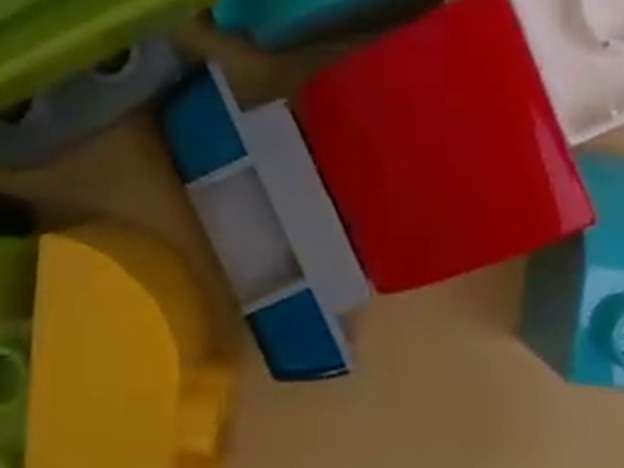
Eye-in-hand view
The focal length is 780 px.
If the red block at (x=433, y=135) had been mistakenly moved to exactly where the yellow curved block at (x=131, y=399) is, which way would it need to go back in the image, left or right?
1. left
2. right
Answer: 2
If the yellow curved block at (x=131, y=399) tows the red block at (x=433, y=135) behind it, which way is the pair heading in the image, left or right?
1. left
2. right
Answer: 1
